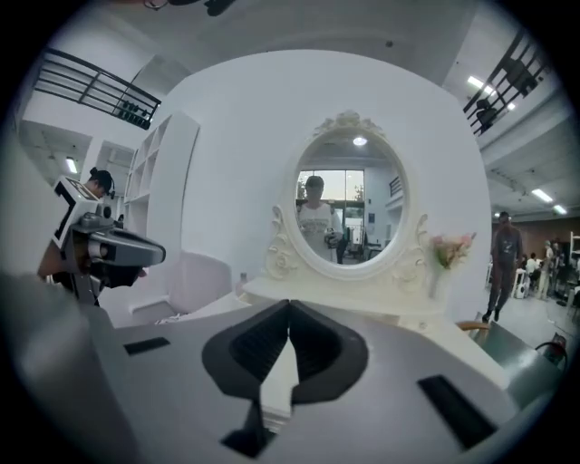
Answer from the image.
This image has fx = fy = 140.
> how far away is the spot at (252, 296) from the camera in this shot
0.466 metres
> Depth of the spot at (185, 261) from the viewer?
0.755 metres
> Estimate depth: the spot at (334, 129).
0.487 metres
> Please report the distance between the lens and the spot at (258, 338).
0.071 metres
> Is it the spot at (334, 333) or the spot at (369, 141) that's closer to the camera?
the spot at (334, 333)
> Is the spot at (255, 196) more than 1 metre from where the picture was taken? Write 1 for yes and 0 for no.
0
